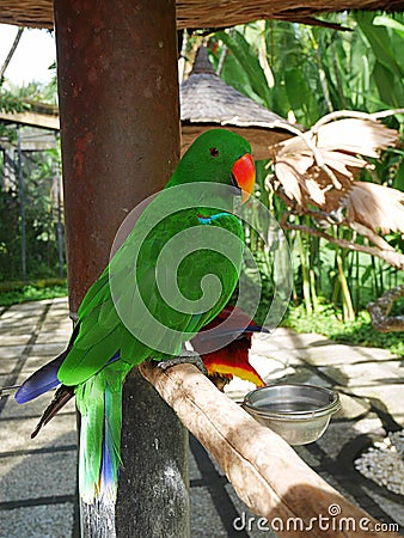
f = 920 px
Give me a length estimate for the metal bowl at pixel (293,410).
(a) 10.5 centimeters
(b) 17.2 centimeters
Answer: a
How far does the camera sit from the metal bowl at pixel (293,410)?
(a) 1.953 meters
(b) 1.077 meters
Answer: b
